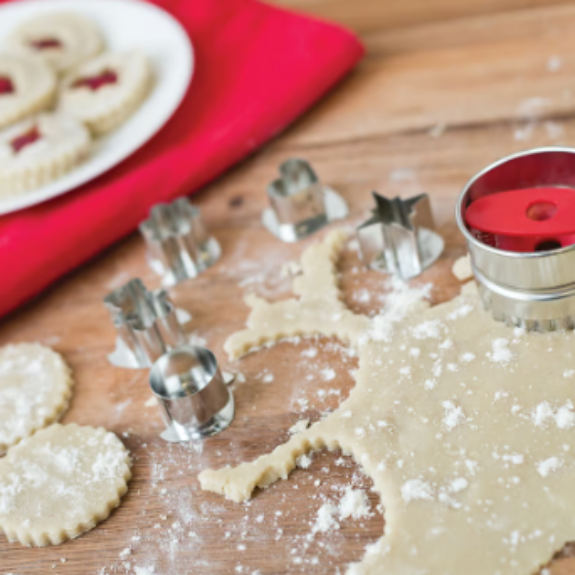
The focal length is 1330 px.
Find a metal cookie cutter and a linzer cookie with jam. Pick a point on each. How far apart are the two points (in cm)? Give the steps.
Metal cookie cutter: pixel (552, 261), depth ≈ 39.0 cm
Linzer cookie with jam: pixel (31, 153), depth ≈ 50.3 cm
Offset across the image ≈ 18.0 cm
Depth offset = 50.3 - 39.0 = 11.3 cm
Total distance = sqrt(offset across the image^2 + depth offset^2) = sqrt(18.0^2 + 11.3^2) = 21.3 cm
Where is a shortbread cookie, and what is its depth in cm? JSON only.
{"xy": [56, 485], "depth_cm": 41.1}
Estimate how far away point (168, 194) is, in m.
0.507
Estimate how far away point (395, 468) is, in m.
0.389
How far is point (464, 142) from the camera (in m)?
0.498
